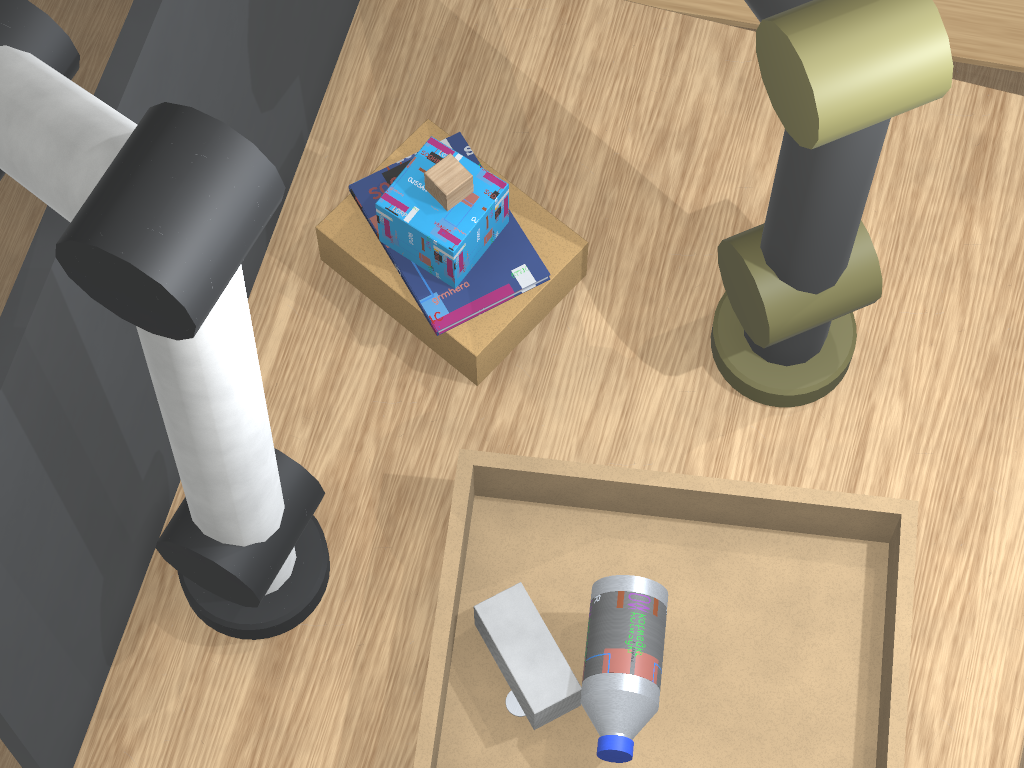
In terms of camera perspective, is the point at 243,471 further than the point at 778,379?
No

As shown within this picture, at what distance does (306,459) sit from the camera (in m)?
2.078

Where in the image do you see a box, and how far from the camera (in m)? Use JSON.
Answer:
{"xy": [437, 227], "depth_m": 2.009}

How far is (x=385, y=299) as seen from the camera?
211.2 centimetres

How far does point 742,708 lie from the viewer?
6.493 ft

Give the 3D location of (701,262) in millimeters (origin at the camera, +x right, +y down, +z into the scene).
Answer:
(178, -114, 2160)

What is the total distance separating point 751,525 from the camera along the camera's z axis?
204.3 cm

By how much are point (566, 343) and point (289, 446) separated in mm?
273

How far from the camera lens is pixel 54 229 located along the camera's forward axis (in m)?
1.582

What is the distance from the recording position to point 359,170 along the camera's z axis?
86.68 inches

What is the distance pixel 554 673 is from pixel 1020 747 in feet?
1.335

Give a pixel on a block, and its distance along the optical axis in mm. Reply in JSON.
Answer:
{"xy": [527, 655], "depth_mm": 1945}

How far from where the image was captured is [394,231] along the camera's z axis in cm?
204.4

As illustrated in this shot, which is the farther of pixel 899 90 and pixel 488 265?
pixel 488 265

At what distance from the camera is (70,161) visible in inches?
57.21

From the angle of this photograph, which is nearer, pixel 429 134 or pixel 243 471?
pixel 243 471

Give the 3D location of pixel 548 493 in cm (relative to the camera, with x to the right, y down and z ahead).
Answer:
(3.2, 9.7, 203.4)

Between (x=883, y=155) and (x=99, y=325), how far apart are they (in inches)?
33.40

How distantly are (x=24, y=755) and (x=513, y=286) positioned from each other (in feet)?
1.954
